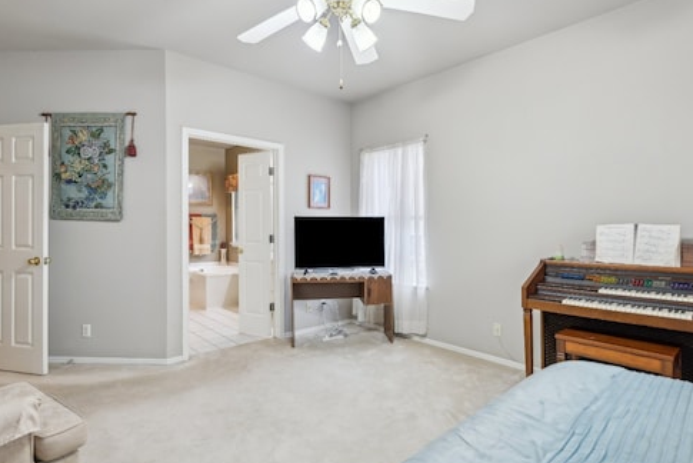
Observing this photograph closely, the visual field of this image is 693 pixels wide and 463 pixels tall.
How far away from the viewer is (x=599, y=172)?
2779 mm

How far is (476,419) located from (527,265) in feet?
7.62

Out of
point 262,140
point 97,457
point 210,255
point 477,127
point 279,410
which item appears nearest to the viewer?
point 97,457

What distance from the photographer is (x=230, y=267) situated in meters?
6.25

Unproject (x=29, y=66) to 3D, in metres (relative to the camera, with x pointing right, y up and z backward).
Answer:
(-2.74, 1.44, -3.49)

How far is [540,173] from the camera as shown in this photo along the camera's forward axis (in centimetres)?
310

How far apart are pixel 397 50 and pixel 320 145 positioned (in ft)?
5.20

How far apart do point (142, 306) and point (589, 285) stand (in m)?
3.52

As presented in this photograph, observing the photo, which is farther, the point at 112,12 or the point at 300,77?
the point at 300,77

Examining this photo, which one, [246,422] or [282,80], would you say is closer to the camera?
[246,422]

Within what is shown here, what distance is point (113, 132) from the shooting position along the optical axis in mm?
3504

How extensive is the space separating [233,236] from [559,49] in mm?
5289

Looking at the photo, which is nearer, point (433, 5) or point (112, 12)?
point (433, 5)

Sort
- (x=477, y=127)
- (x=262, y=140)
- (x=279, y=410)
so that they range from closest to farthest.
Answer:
(x=279, y=410) < (x=477, y=127) < (x=262, y=140)

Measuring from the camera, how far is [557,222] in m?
3.01

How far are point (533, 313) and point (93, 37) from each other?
4185 millimetres

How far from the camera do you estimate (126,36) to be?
10.5ft

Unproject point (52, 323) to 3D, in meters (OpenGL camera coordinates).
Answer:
(-2.54, -0.79, -3.56)

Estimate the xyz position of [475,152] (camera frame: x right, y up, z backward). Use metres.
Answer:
(1.18, 0.73, -3.54)

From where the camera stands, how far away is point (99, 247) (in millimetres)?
3543

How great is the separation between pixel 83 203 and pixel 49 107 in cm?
88

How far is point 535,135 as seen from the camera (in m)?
3.12

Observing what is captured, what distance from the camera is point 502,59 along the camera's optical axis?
3.29m
